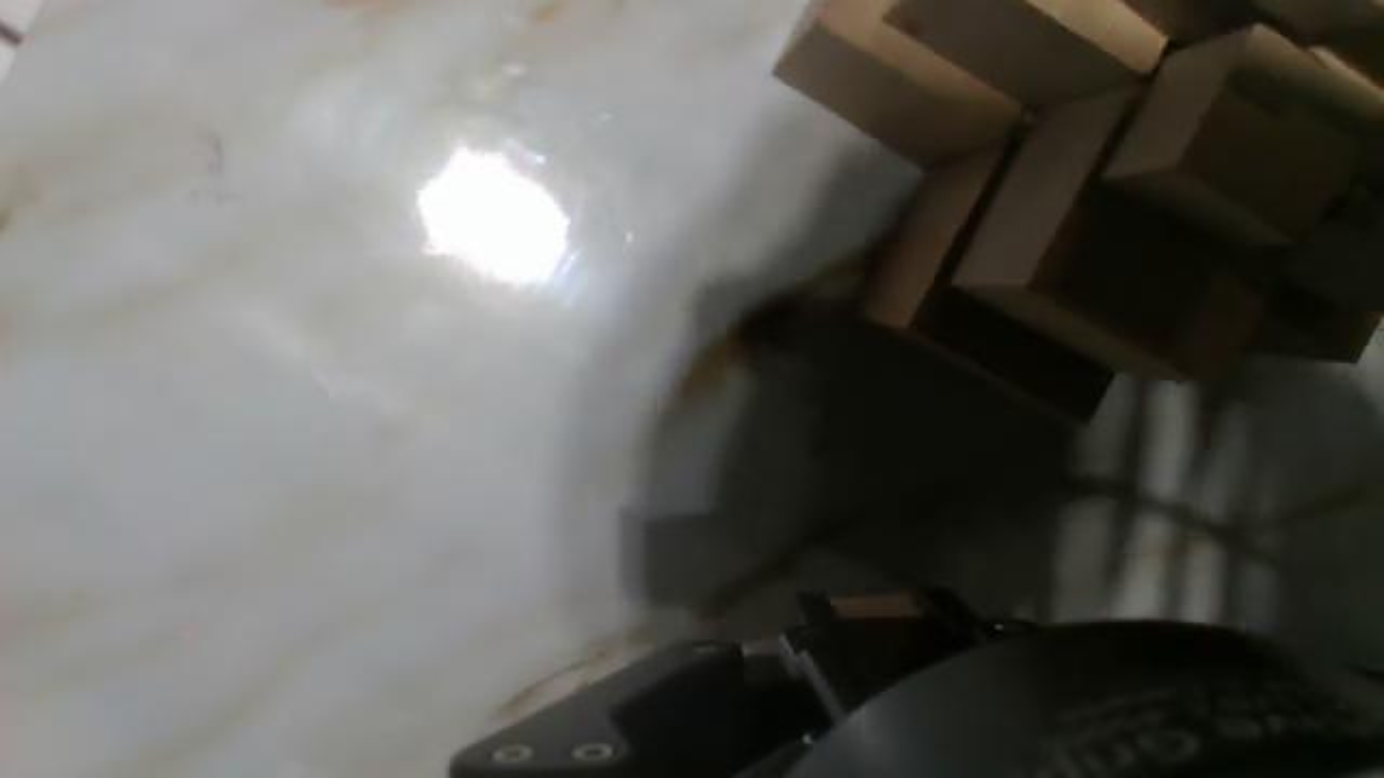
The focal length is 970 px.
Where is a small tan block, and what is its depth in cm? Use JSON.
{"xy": [1233, 154], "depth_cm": 17.8}
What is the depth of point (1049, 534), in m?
0.333
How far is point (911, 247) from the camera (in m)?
0.287
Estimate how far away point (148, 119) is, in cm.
28.6
